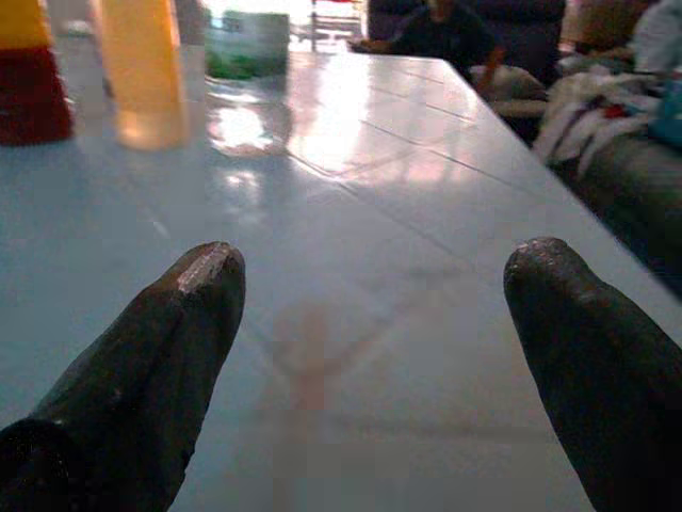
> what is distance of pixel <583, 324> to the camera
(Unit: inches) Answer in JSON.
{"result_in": 2.8}
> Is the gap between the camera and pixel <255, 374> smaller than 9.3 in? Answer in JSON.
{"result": true}
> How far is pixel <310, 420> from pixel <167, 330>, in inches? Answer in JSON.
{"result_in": 2.7}
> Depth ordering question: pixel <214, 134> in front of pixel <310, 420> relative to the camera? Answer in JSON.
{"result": false}
